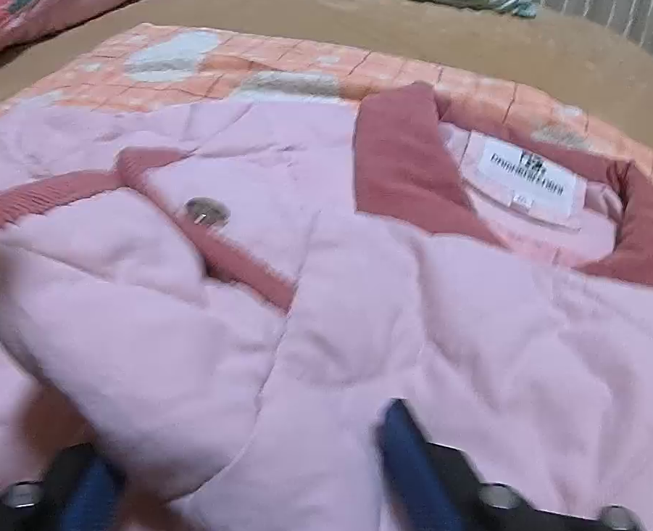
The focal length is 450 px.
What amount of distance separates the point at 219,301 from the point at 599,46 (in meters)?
1.109

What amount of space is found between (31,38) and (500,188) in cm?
64.7

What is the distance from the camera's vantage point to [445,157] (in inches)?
9.71

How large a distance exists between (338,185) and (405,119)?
0.248ft

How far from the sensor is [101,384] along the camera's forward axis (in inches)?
3.45

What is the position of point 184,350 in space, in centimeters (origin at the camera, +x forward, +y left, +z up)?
(10.3, 3.4, -2.0)

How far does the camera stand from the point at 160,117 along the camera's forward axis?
0.884ft

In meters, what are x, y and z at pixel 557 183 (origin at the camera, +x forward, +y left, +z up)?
(0.270, -0.158, 0.057)

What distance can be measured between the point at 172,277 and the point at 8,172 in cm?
17.1

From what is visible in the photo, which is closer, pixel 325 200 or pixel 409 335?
pixel 409 335

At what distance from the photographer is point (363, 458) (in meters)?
0.106

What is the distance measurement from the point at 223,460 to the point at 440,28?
2.226 ft

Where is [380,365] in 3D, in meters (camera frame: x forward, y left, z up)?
(0.129, -0.016, -0.029)

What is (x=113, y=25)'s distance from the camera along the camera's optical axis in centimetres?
54.0

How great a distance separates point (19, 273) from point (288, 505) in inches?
3.46

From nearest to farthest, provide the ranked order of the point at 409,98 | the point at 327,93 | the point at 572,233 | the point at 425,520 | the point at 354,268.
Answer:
the point at 425,520 < the point at 354,268 < the point at 572,233 < the point at 409,98 < the point at 327,93

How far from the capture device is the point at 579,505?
0.323 ft

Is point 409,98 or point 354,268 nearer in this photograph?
point 354,268

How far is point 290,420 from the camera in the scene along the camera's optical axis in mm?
104

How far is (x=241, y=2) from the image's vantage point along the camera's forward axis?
628mm

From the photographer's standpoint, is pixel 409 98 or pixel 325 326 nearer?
pixel 325 326

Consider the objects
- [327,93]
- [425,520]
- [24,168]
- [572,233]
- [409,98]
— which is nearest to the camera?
[425,520]

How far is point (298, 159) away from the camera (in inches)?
9.68
